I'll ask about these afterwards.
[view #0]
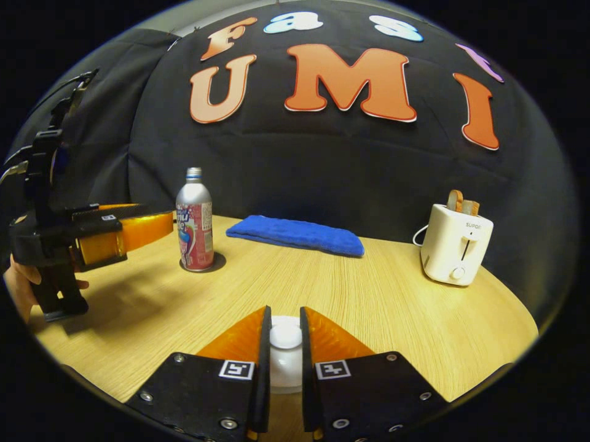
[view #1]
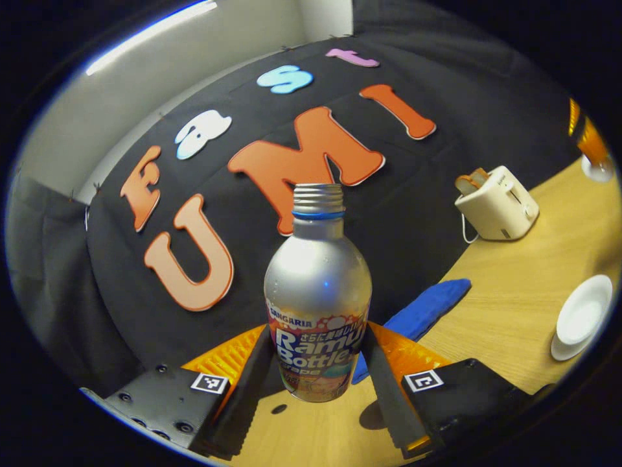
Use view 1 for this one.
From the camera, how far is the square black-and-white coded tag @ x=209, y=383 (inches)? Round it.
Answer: The square black-and-white coded tag @ x=209, y=383 sits about 2 in away.
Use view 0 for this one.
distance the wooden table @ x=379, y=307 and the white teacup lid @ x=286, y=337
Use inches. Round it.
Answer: I get 8 in.
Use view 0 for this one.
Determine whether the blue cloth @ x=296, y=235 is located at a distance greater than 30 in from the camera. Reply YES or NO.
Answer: NO
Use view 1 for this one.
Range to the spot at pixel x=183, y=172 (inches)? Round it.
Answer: Maybe 18 in.
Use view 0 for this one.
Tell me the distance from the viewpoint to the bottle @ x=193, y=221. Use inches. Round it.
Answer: Estimated at 11 in.
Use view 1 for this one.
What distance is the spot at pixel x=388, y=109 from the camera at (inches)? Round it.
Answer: Roughly 20 in.
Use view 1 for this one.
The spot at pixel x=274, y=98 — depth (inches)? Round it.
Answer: The camera is 20 in from the spot at pixel x=274, y=98.
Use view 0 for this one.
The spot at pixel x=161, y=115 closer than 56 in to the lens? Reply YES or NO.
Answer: YES
